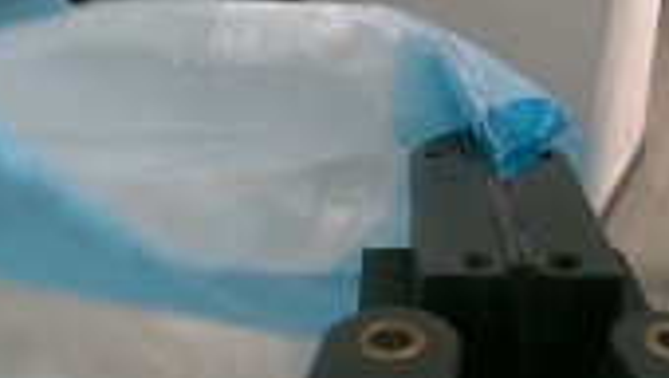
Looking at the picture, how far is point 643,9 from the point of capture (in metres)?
2.069

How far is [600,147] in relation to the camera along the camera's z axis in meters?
1.929

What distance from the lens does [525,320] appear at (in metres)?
0.066

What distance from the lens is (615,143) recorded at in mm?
2098

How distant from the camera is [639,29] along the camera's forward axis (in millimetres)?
2092

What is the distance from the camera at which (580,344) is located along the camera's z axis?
66 millimetres

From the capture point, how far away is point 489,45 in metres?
1.847
